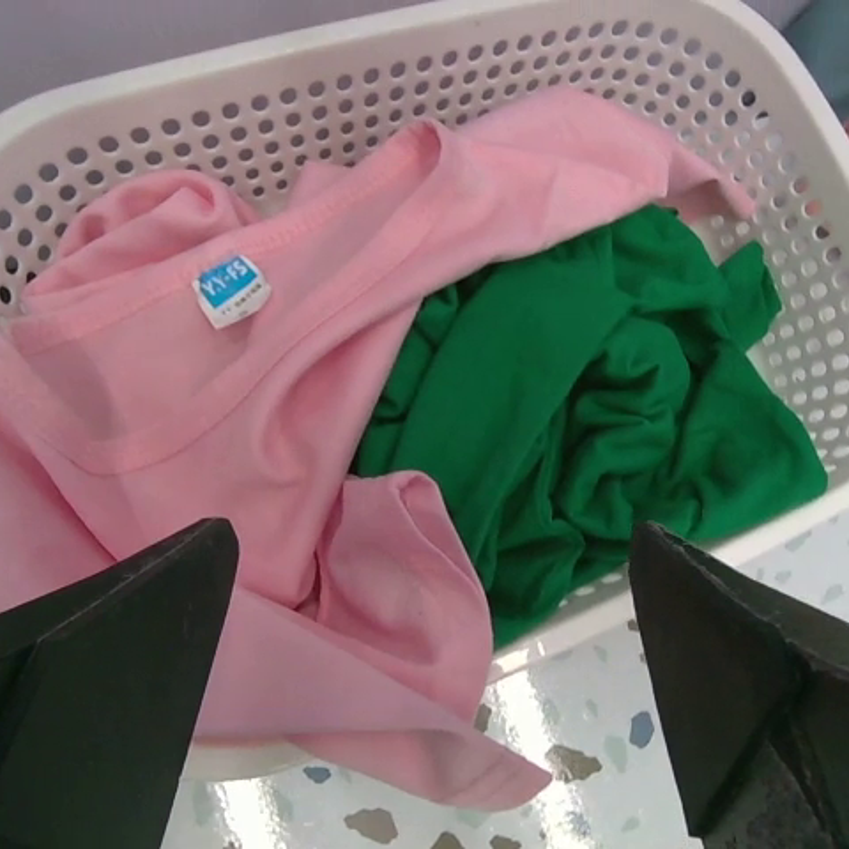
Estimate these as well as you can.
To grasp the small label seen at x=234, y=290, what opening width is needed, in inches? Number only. 1.0
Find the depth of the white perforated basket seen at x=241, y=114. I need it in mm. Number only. 267
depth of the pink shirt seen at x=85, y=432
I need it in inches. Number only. 9.4
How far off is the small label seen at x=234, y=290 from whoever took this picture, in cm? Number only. 25.3
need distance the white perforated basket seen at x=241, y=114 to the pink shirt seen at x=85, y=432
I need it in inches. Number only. 5.3
